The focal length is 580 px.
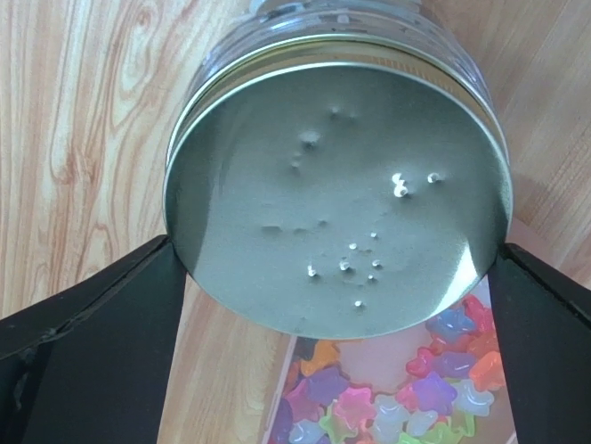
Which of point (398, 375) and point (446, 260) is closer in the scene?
point (446, 260)

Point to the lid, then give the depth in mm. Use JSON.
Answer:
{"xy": [341, 201], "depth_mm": 128}

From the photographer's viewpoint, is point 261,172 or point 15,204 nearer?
point 261,172

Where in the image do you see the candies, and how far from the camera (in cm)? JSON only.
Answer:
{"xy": [381, 421], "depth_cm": 28.3}

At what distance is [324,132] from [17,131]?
14.8 centimetres

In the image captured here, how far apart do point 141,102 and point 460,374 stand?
172 millimetres

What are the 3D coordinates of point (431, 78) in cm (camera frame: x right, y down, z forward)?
(2.8, -2.9, 11.4)

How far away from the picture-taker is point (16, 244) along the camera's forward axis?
252 millimetres

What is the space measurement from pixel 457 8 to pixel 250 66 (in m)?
0.091

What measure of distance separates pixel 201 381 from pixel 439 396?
118 mm

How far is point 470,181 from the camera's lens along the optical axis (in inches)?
4.83

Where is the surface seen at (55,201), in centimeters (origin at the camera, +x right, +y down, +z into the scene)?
(-9.5, -0.9, 23.7)

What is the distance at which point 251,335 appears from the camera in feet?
0.903

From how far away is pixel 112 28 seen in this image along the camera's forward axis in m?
0.191

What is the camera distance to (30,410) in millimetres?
76

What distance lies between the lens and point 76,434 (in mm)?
89

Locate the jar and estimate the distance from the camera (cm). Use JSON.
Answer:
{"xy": [335, 1], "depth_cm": 13.5}

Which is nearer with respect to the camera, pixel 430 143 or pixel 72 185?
pixel 430 143

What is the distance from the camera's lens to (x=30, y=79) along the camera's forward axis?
20.5 cm

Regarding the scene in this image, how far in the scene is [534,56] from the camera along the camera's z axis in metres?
0.183
